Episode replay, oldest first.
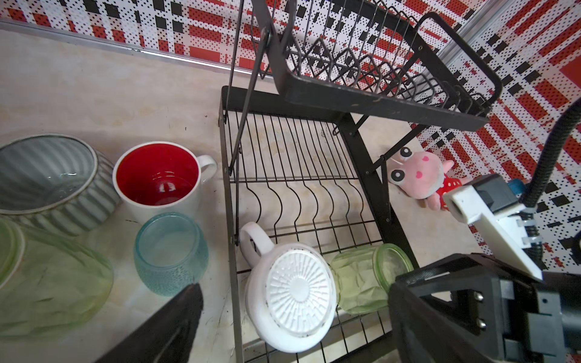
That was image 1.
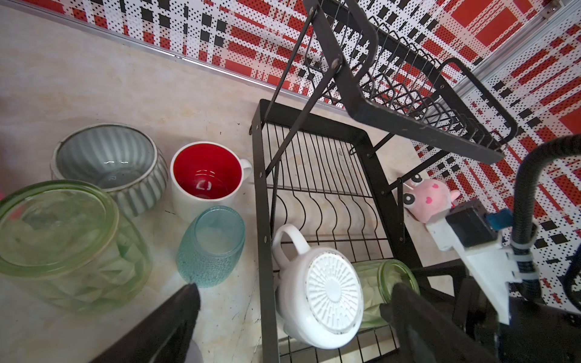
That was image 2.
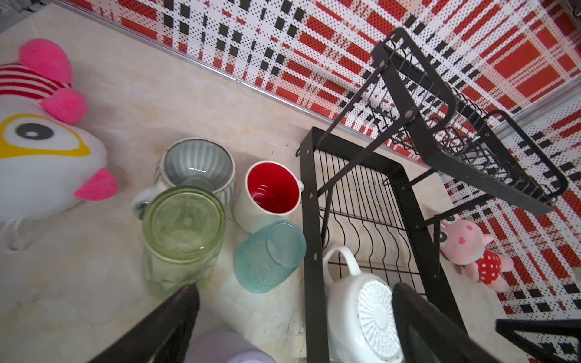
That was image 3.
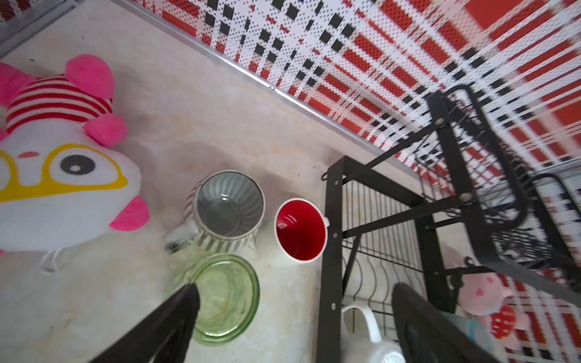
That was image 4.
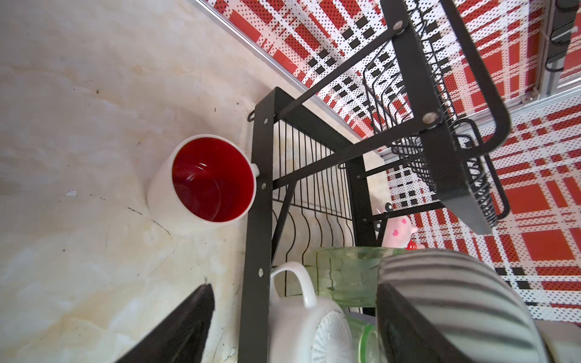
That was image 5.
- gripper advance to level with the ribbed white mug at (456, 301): 8 mm
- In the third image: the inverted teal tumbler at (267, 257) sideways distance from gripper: Left by 29 mm
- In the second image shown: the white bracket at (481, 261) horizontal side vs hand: Right
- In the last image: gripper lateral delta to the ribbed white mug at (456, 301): Right by 87 mm
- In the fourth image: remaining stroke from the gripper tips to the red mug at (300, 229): 200 mm
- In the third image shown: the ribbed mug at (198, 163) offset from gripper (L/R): Left by 137 mm
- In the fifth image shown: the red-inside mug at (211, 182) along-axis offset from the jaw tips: 168 mm
